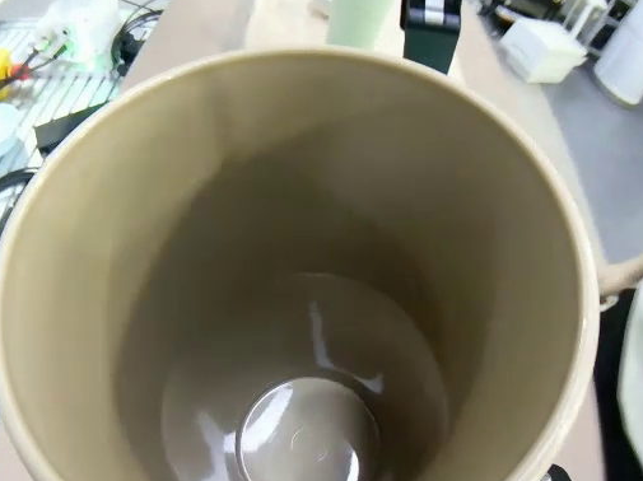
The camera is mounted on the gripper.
Prompt: does the camera sit more than 0.2 metres from the surface at (336, 27)
a. No
b. Yes
Response: b. Yes

Prompt: If you stretched a string from the surface at (12, 465) straight to the surface at (336, 27), how long would it be?
a. 0.41 metres
b. 0.61 metres
Response: b. 0.61 metres

Prompt: the surface at (548, 76) vs the surface at (74, 9), which is further away
a. the surface at (74, 9)
b. the surface at (548, 76)
Response: b. the surface at (548, 76)

Prompt: How long would a straight line from the surface at (74, 9) to the surface at (595, 199) be?
a. 0.83 metres
b. 2.14 metres
c. 3.42 metres
d. 1.33 metres
Response: b. 2.14 metres

Prompt: Camera-to-surface at (12, 465) range?
a. 0.10 metres
b. 0.30 metres
c. 0.15 metres
d. 0.21 metres
Response: b. 0.30 metres

Prompt: Checking: how far is the surface at (548, 76) from the surface at (606, 94)?
a. 0.62 metres
b. 0.29 metres
c. 0.42 metres
Response: a. 0.62 metres

Prompt: What depth would a depth sensor at the camera report for the surface at (606, 94)?
a. 4.18 metres
b. 2.54 metres
Response: b. 2.54 metres

